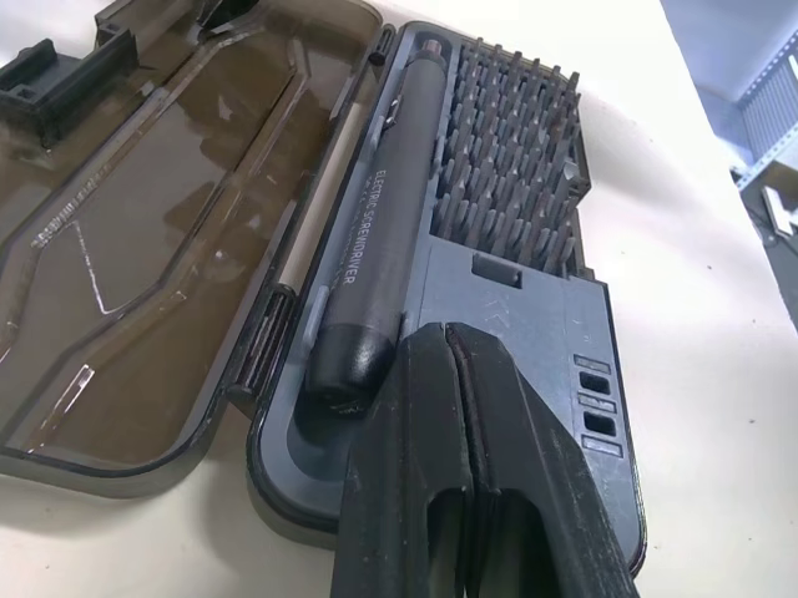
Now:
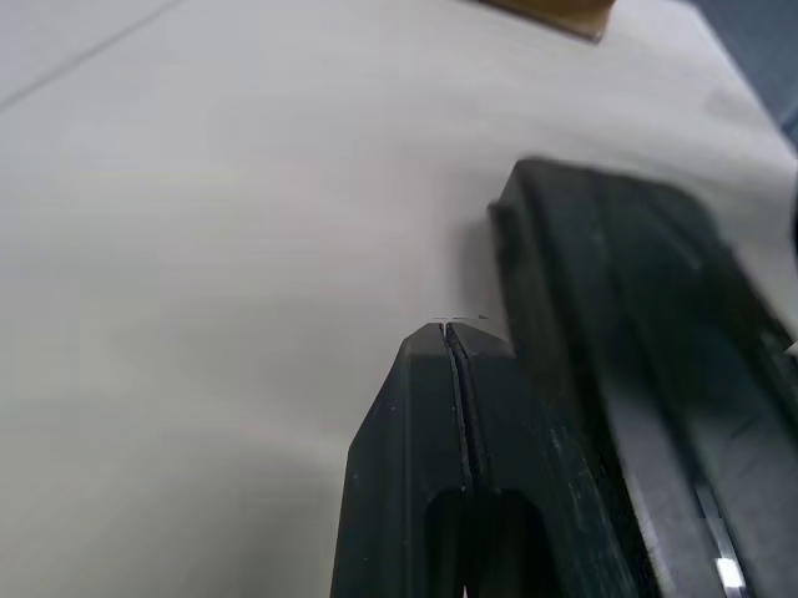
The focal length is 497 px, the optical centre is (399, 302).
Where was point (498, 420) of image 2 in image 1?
on the gripper
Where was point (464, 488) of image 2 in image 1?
on the gripper
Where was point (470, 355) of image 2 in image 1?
on the gripper
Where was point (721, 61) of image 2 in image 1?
out of view
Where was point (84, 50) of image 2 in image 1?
out of view
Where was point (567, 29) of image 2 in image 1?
out of view
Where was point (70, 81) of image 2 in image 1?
out of view
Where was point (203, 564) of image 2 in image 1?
out of view
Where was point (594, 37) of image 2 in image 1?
out of view
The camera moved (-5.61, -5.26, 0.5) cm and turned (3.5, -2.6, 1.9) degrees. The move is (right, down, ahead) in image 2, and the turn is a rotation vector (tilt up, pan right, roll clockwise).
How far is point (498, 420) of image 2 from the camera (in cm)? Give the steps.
Match in image 1: it moves with the camera, so can't triangulate
Estimated depth ≈ 6.3 cm
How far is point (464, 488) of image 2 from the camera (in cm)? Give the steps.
Match in image 1: it moves with the camera, so can't triangulate
Estimated depth ≈ 5.7 cm
